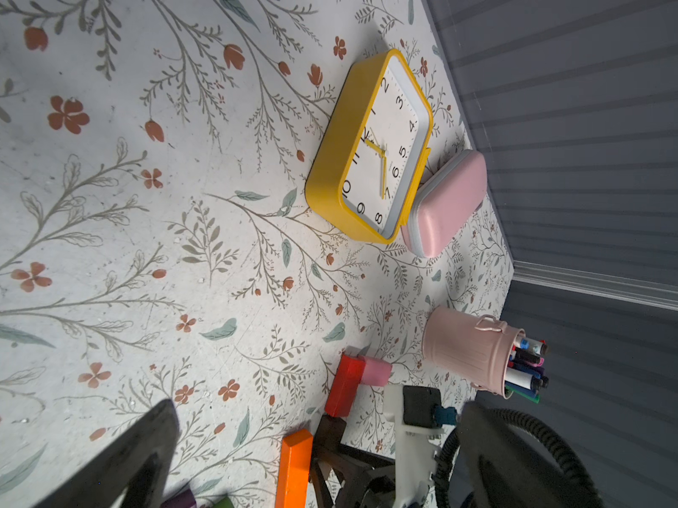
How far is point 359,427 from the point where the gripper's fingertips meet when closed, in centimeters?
31.3

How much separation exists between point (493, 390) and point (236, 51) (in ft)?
1.487

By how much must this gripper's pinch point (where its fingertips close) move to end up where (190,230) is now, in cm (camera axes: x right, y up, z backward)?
(-9.4, 6.5, -9.1)

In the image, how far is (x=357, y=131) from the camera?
9.05 inches

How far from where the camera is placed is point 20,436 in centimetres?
13.8

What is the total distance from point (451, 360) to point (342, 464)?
23.9cm

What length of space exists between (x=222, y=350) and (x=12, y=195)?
0.479 ft

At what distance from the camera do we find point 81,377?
0.505 feet

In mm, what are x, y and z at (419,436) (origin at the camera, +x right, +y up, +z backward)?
(65, -140, -239)

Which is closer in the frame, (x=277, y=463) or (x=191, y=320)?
(x=191, y=320)

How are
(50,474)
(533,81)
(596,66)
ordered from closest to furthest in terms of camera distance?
(50,474), (596,66), (533,81)

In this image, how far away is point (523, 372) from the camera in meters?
0.375

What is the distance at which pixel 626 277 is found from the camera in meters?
0.670

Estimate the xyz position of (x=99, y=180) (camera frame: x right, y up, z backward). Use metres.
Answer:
(-0.132, 0.038, -0.148)

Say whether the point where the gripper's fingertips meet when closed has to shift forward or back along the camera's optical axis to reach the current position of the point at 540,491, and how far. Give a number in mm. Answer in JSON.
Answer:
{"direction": "back", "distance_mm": 31}

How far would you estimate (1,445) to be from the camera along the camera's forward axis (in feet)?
0.439

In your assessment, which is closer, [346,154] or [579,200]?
[346,154]

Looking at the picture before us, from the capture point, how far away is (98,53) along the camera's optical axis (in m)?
0.141

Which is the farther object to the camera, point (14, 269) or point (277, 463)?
point (277, 463)

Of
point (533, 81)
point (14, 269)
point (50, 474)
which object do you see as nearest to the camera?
point (14, 269)

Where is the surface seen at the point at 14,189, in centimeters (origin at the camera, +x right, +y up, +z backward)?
(-15.5, 2.9, -12.6)

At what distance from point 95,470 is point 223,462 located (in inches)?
8.15

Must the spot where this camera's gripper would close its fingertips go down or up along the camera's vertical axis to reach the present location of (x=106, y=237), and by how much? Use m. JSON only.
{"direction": "up", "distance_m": 0.059}

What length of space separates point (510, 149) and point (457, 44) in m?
0.200

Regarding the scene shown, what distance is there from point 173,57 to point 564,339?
34.26 inches

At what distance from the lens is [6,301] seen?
129 mm

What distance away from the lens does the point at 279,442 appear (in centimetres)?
27.0
